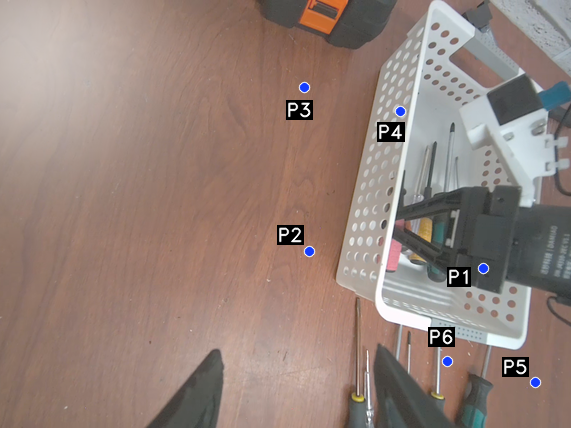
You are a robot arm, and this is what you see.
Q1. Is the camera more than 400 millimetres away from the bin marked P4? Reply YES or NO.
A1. NO

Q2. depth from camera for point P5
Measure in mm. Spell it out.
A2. Three hundred sixty-four millimetres

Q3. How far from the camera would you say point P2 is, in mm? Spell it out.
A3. Two hundred sixty-three millimetres

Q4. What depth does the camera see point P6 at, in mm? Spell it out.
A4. Three hundred nine millimetres

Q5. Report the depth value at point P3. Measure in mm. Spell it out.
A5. Two hundred seventy-six millimetres

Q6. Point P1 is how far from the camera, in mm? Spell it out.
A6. One hundred sixty-nine millimetres

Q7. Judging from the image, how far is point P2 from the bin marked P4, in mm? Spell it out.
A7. One hundred sixty-two millimetres

